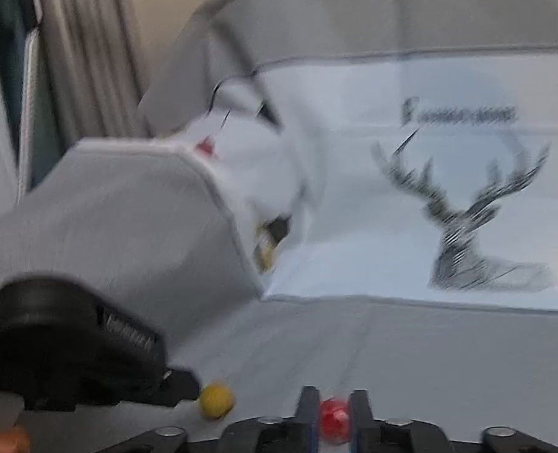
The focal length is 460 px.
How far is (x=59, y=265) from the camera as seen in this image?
1.015 feet

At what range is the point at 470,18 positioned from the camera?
0.453 m

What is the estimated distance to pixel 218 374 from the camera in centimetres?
38.0

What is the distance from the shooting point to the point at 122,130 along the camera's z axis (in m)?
0.924

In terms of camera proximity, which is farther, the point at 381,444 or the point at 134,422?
the point at 134,422

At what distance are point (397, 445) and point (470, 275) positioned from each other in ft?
1.244

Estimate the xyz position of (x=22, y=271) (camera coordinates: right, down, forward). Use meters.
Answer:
(-0.182, 0.025, 0.290)

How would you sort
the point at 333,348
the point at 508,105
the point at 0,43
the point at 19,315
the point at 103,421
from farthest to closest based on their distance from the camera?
the point at 0,43 → the point at 508,105 → the point at 333,348 → the point at 103,421 → the point at 19,315

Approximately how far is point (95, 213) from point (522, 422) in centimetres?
35.4

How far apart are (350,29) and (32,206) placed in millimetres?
397

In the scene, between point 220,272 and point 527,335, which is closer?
point 527,335

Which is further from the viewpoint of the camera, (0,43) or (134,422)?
(0,43)

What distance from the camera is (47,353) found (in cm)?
16.6

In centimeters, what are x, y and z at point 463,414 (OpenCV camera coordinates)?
(12.5, 12.7, 27.9)

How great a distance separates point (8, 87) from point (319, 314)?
2.539 feet

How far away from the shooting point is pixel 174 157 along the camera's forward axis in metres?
0.428

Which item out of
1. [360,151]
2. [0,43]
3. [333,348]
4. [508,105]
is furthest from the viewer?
[0,43]

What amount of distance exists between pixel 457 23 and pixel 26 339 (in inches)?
19.87

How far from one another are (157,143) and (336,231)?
227 mm

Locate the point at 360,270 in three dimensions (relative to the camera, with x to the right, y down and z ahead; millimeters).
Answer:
(86, 47, 488)

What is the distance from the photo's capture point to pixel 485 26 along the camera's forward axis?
44.7 cm

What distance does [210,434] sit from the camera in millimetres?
316

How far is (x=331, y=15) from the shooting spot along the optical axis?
0.529 metres
